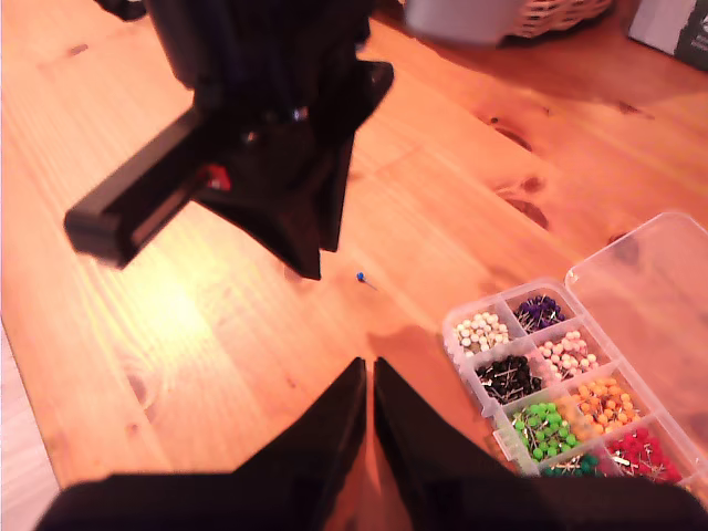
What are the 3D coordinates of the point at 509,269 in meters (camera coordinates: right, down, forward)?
(0.082, 0.001, 0.277)

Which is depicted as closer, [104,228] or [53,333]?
[104,228]

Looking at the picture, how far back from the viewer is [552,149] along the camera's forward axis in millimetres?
338

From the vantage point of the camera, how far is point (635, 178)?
317mm

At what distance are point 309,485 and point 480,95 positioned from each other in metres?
0.365

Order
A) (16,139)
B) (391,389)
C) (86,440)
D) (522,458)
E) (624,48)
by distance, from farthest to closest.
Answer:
(624,48) > (16,139) > (86,440) > (522,458) > (391,389)

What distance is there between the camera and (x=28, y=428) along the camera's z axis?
23.2 cm

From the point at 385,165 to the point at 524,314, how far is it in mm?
143

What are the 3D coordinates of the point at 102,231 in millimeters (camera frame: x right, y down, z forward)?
(-59, -8, 115)

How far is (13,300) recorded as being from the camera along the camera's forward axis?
0.279m

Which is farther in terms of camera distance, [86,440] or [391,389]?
[86,440]

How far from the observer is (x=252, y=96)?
0.146 m

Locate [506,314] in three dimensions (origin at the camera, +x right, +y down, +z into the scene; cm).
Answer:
(7.0, 2.3, 24.2)

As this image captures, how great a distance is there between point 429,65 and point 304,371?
0.930 ft

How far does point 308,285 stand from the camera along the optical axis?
277mm

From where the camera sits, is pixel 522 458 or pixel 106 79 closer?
pixel 522 458

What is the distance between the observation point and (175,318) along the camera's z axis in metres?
0.267

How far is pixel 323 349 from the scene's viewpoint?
0.823ft

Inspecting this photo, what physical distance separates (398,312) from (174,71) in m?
0.159

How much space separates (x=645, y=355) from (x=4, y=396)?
30.9 centimetres

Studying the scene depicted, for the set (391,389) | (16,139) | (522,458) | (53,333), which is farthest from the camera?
(16,139)

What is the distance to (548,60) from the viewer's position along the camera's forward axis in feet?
1.333

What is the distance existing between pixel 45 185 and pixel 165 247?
0.112 meters
